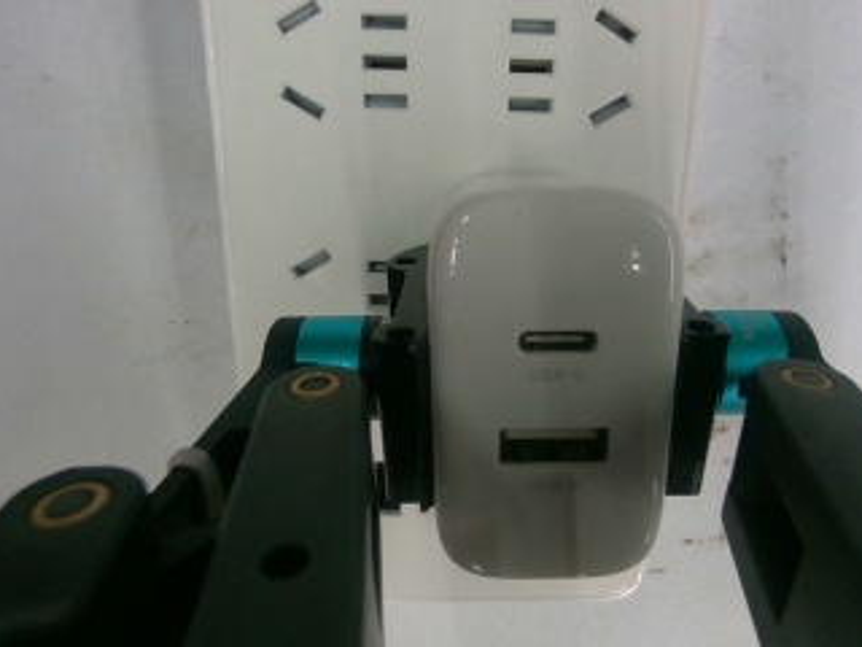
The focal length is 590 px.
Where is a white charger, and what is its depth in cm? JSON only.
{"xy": [556, 252], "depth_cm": 7.1}
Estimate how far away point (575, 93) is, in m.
0.102
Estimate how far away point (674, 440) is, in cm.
8.6
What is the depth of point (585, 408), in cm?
7.5
